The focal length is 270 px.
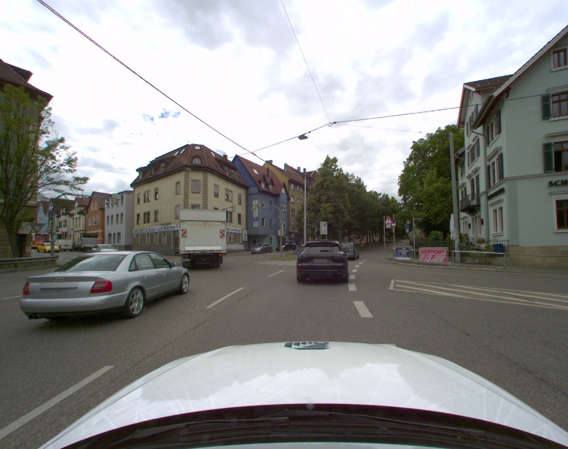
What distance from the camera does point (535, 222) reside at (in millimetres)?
15830

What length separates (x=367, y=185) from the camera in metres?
48.1

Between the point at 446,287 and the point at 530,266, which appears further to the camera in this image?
the point at 530,266

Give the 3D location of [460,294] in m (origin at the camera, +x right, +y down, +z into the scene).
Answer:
(5.14, 2.00, 7.45)

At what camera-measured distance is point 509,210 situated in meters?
16.7

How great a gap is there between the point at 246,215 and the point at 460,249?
3473cm

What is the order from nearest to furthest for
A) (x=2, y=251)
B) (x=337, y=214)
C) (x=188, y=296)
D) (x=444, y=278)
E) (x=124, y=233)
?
(x=188, y=296), (x=444, y=278), (x=2, y=251), (x=337, y=214), (x=124, y=233)

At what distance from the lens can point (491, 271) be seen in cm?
1375

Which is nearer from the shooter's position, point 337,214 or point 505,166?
point 505,166

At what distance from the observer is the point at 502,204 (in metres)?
17.9

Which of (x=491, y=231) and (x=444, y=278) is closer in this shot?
(x=444, y=278)

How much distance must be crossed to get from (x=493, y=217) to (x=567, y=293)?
46.7 feet

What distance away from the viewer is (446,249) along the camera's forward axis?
1616cm

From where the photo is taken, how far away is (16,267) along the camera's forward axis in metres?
16.7

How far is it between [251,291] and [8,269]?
53.6 feet

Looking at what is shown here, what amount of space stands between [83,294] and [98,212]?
60648 mm

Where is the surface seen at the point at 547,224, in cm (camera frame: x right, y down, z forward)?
(1614, 2, 1554)

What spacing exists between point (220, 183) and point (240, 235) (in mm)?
9481

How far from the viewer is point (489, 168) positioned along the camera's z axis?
2010 cm

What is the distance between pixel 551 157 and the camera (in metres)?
15.7

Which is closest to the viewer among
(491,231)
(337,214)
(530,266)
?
(530,266)

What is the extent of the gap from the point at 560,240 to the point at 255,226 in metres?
38.2

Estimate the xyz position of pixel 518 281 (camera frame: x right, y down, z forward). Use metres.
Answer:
(9.77, 2.33, 10.51)
